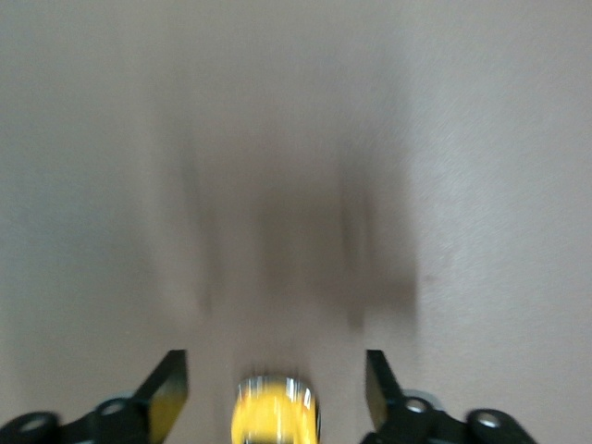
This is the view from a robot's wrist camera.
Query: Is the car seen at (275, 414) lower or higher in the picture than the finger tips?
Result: lower
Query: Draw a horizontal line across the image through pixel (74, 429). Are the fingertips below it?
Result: no
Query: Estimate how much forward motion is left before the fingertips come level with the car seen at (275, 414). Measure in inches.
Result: 0.5 in
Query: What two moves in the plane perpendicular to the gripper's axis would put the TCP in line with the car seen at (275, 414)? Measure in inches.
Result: left by 0.1 in and down by 1.3 in
